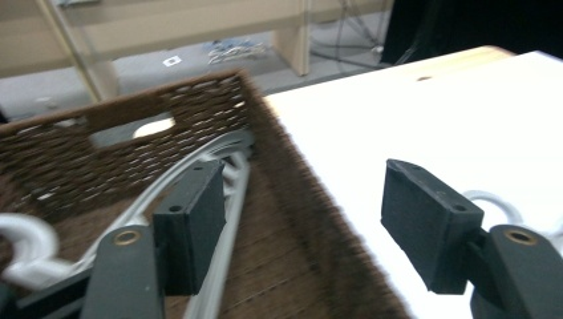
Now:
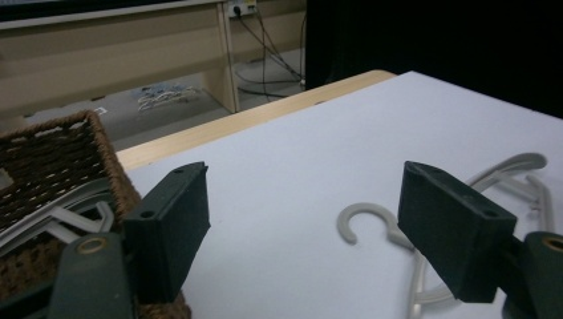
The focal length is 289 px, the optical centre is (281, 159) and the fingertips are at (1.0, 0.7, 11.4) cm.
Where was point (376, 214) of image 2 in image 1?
[497, 203]
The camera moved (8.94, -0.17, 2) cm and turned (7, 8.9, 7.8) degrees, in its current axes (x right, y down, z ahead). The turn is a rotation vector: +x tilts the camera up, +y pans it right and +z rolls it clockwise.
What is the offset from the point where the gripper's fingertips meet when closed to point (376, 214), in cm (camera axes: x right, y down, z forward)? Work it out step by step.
Match in image 1: (497, 203)
Lens distortion: small
Corrected for the turn = (497, 203) rotated by (-7, -8.9, -7.8) degrees = (443, 209)
Disparity in x = 443 - 376 = 67 px
Pixels from centre = 443 - 281 = 162 px
Depth = (focal length * move right - pixels from centre * move ahead) / disparity = (289 * 8.94 - 162 * 2) / 67 = (2583.66 - 324) / 67 = 2259.66 / 67 = 33.7 cm
Right of the camera = (x - centre x) * depth / focal length = (376 - 281) * 33.7 / 289 = 11.1 cm
Down from the camera = (y - centre y) * depth / focal length = (214 - 159) * 33.7 / 289 = 6.4 cm
From the fingertips = (right, down, depth) - fingertips = (11.1, 6.4, 33.7) - (1.0, 0.7, 11.4) = (10.1, 5.7, 22.3) cm
Would closing now pinch that exact spot? no
